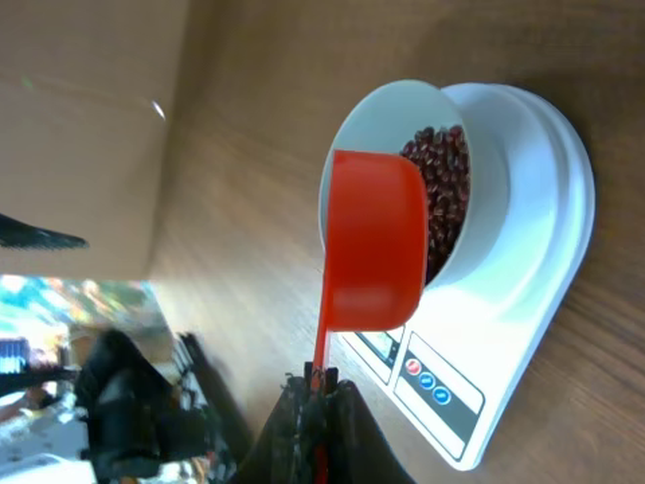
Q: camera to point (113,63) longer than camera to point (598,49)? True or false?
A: true
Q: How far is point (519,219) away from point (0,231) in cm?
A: 33.4cm or so.
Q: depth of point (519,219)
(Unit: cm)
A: The depth is 21.8cm.
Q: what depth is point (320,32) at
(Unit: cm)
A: About 46.0cm from the camera.
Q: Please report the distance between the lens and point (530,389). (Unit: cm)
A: Depth: 24.8cm.
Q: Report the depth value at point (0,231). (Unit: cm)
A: Close to 30.4cm.
